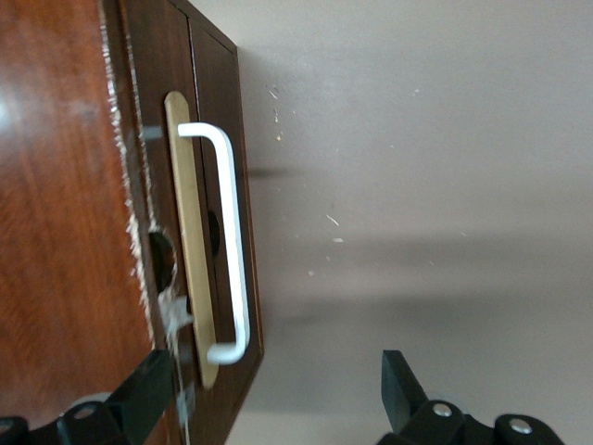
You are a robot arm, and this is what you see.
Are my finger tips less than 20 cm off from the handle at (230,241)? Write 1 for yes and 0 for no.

1

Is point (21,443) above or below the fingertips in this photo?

below

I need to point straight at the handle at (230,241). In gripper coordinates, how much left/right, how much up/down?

3.4 cm to the left, 4.7 cm up

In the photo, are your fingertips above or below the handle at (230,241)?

below

